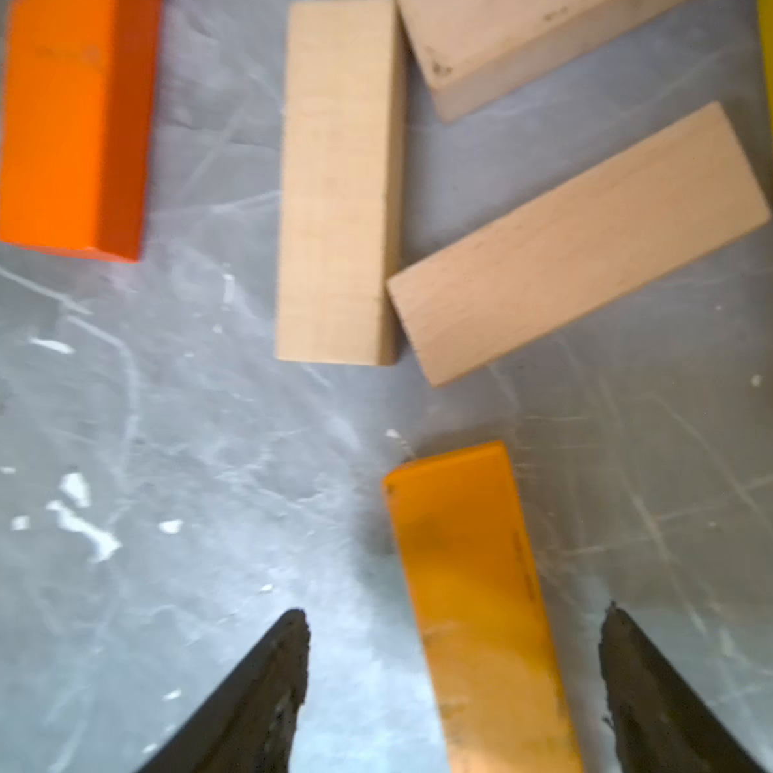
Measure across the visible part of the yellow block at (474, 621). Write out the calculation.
Actual size ≈ 2.7 cm
Edge pixels: (421, 634), (543, 606)
Apparent size = √((543 − 421)² + (634 − 606)²) = 125 px
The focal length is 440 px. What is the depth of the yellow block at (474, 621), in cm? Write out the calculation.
Distance = focal length × actual size / apparent size = 440 × 2.7 / 125 = 9.5 cm
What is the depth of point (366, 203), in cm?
9.8
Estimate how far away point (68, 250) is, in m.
0.112
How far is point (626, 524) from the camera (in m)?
0.106
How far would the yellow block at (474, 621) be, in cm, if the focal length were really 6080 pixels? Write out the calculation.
Distance = focal length × actual size / apparent size = 6080 × 2.7 / 125 = 131.3 cm
